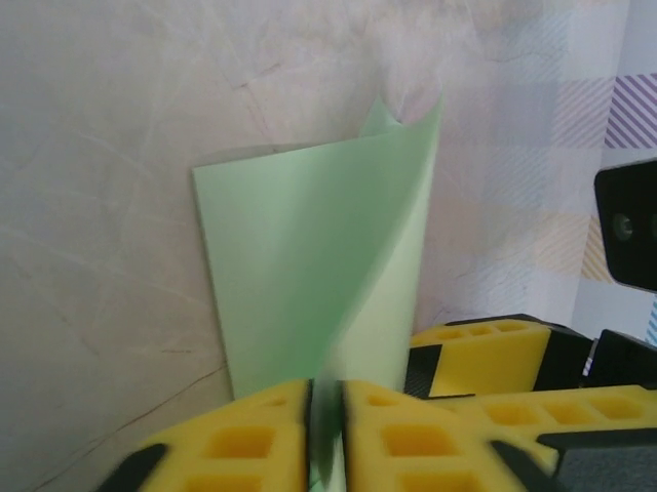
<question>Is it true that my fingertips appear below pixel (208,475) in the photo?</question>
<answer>no</answer>
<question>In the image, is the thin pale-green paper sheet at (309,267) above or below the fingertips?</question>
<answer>above</answer>
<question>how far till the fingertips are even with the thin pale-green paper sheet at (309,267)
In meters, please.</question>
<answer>0.021 meters</answer>
